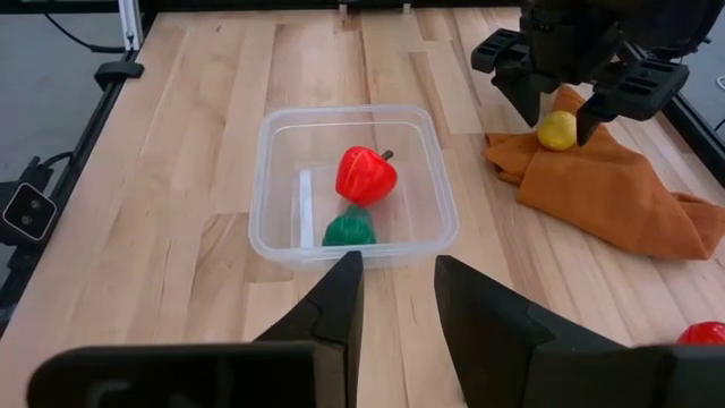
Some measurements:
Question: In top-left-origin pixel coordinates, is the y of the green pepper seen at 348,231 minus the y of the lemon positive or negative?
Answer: Positive.

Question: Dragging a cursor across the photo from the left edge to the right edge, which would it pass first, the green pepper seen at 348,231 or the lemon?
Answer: The green pepper.

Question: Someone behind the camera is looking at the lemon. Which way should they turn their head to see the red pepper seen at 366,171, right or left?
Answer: Left.

